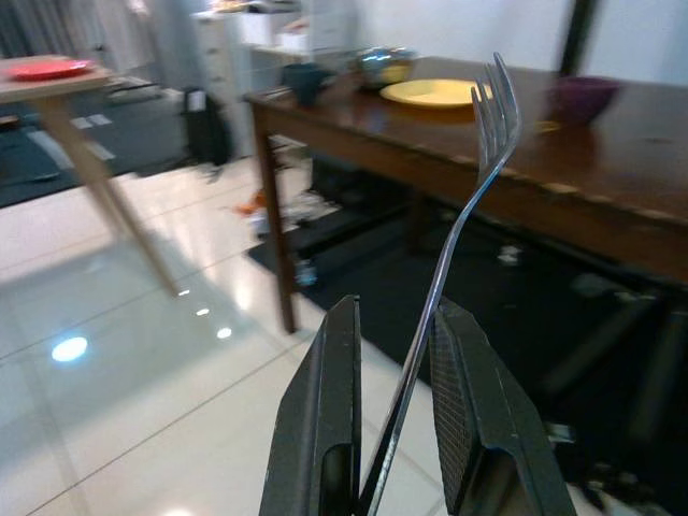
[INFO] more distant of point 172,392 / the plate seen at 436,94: Point 172,392
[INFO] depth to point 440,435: 86 millimetres
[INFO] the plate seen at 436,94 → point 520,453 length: 874 millimetres
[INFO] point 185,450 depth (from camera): 914 millimetres
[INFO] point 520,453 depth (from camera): 64 millimetres
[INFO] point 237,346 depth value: 1178 millimetres
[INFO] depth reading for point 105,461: 900 millimetres
